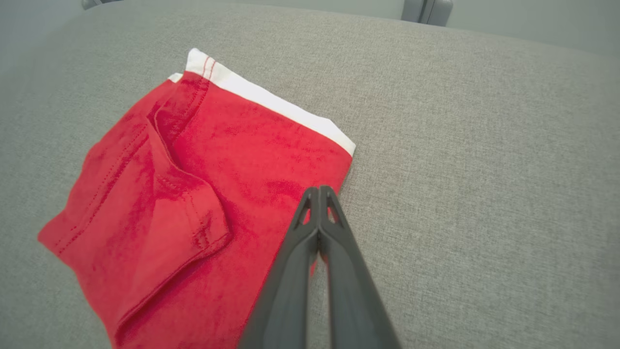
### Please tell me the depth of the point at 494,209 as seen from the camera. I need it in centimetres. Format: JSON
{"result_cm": 16.6}

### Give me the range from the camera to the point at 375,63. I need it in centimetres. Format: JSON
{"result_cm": 24.5}

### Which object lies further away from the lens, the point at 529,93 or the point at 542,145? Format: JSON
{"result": "point at 529,93"}

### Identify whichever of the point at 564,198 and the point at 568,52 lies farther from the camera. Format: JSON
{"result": "point at 568,52"}

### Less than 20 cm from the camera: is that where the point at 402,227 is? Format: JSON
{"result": true}

